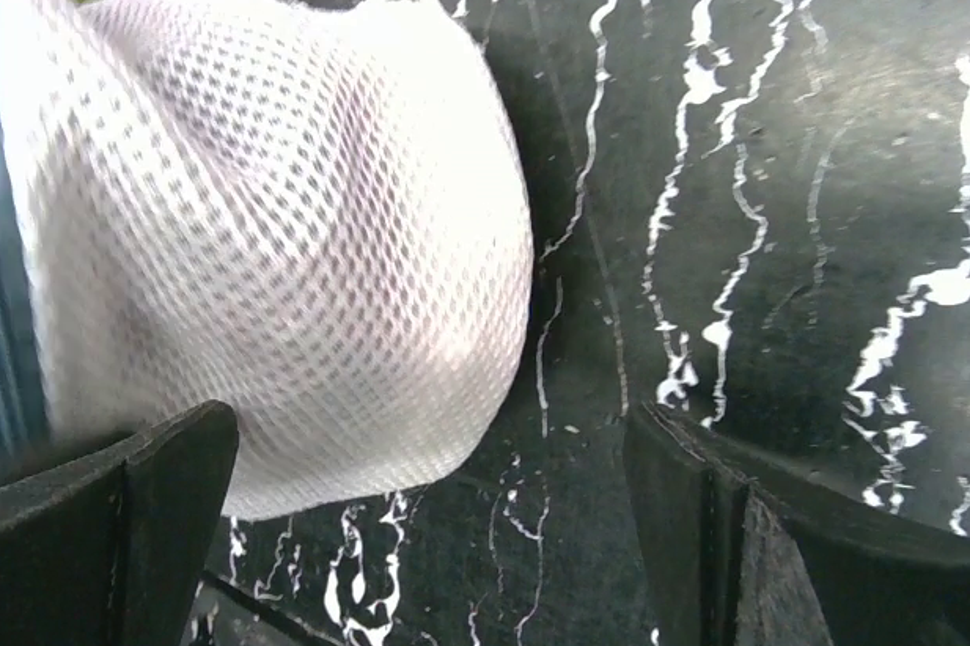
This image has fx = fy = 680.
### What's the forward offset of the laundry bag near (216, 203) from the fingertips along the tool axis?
Approximately 2.1cm.

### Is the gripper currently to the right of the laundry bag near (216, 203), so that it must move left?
Yes

